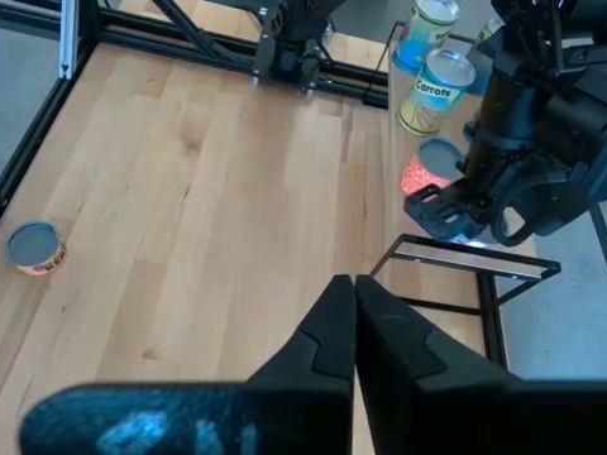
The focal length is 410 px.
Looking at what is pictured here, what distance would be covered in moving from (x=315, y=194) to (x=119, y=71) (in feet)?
1.392

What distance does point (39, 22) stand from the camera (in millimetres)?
730

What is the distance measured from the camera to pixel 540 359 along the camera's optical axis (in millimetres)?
1545

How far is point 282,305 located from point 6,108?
5.380 feet

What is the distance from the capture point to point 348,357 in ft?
0.206

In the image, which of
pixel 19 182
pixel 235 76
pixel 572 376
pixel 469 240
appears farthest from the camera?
pixel 572 376

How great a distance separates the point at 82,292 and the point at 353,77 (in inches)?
24.64

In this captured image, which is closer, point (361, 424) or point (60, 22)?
point (361, 424)

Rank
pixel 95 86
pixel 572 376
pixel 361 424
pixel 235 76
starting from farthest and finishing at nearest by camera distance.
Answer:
pixel 572 376 > pixel 235 76 > pixel 95 86 > pixel 361 424

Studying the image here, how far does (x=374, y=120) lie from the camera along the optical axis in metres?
0.801

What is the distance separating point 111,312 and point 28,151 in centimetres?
29.8

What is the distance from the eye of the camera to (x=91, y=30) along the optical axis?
0.732m

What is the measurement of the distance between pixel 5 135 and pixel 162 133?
49.21 inches

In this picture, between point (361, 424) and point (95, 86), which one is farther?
point (95, 86)

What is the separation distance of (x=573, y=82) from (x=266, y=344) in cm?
44.5

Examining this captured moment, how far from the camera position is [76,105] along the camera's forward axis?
0.683m

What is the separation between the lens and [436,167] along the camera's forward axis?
1.623 ft

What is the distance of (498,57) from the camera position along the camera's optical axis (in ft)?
1.017

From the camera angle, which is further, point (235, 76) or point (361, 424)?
point (235, 76)

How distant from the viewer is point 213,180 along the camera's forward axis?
66.2cm

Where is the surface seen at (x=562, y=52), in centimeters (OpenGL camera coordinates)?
(17.3, 11.7, -26.8)

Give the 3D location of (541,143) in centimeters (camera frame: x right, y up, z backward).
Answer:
(17.9, 6.3, -30.3)

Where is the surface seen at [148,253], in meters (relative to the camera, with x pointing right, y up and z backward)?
(-0.220, -0.037, -0.583)
